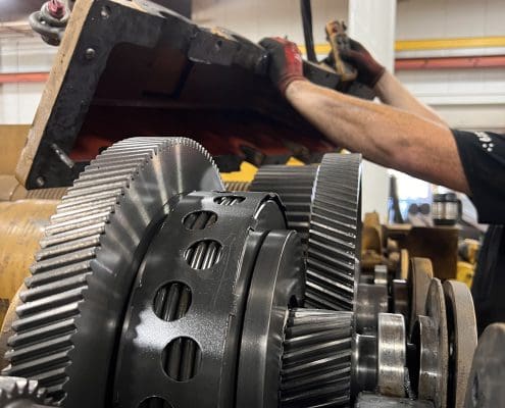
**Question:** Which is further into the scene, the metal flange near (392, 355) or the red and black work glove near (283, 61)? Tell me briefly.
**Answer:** the red and black work glove

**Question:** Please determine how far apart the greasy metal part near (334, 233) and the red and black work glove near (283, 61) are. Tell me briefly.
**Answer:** roughly 0.78 metres

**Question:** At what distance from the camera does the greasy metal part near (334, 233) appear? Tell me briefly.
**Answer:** 1.38 metres or so.

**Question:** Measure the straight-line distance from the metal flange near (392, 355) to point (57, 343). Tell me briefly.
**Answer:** Roughly 0.47 metres.

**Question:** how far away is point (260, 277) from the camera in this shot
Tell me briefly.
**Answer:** It's roughly 1.05 metres from the lens.

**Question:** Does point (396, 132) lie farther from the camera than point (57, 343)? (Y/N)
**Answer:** Y.

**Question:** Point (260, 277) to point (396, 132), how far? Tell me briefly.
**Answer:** Around 0.89 metres, point to point.

